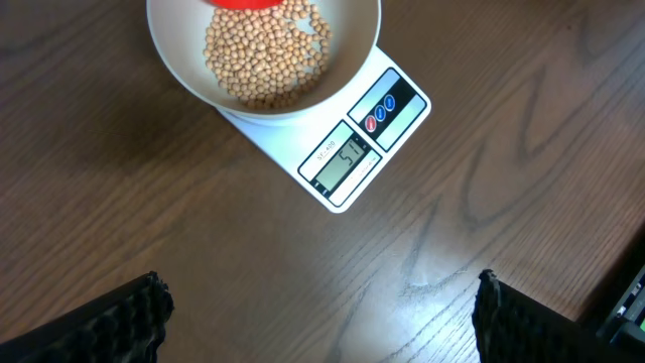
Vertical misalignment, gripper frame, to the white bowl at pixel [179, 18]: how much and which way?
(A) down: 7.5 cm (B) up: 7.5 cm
(B)

